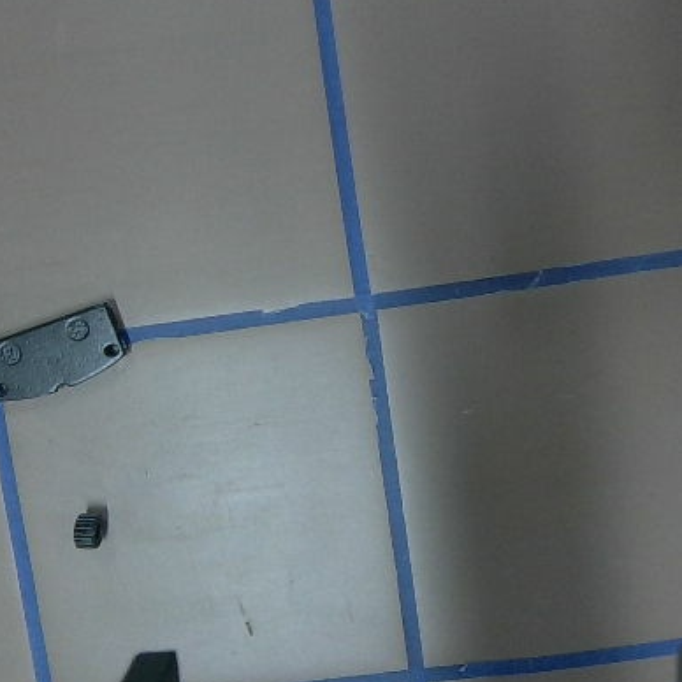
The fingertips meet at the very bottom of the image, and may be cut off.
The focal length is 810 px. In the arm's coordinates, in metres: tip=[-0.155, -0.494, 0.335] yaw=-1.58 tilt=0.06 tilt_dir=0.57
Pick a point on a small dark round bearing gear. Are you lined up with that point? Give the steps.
Small dark round bearing gear: pixel (92, 526)
Spot straight below the gripper: (404, 431)
Gap right in the picture ~ -0.194 m
Gap up in the picture ~ -0.054 m
Picture right, in the arm's axes = (cos(yaw), sin(yaw)) = (cos(-1.58), sin(-1.58)) = (-0.009, -1.000)
Picture up, in the arm's axes = (-sin(yaw), cos(yaw)) = (1.000, -0.009)
Move = gap right * picture right + gap up * picture up = -0.194 * (-0.009, -1.000) + (-0.054) * (1.000, -0.009) = (-0.052, 0.194) m
Goal = tip + move = (-0.155, -0.494) + (-0.052, 0.194) = (-0.207, -0.300) m
Length of the move = sqrt((-0.052)**2 + 0.194**2) = 0.201 m
Lined up (within 0.02 m)? 0.201 >= 0.02, so no
